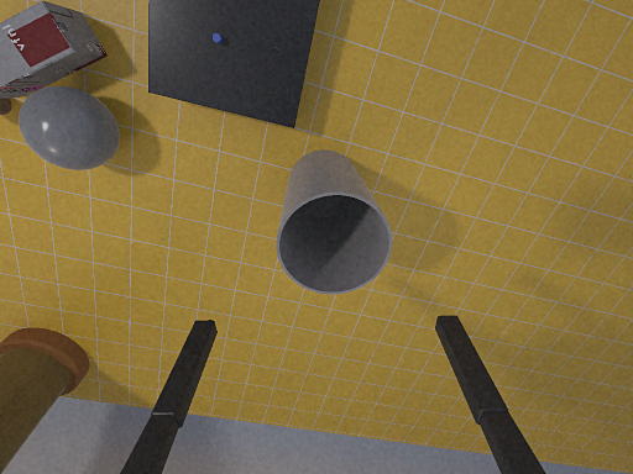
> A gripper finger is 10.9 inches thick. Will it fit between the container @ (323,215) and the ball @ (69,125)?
no
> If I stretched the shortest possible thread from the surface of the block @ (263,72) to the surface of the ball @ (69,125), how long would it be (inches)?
1.4
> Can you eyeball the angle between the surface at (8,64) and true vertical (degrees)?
90
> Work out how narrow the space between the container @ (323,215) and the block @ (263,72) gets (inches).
1.0
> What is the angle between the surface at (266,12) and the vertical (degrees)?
90
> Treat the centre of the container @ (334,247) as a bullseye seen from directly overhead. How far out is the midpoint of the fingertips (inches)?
0.5
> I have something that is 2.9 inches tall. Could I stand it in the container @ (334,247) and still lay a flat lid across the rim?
yes
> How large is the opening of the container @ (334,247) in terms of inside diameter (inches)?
2.4
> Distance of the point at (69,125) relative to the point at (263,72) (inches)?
5.1
